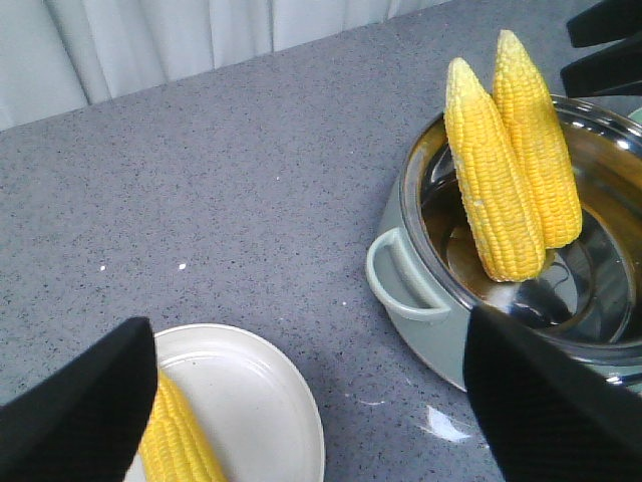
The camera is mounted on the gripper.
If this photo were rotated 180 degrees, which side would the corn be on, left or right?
left

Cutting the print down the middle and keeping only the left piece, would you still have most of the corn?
no

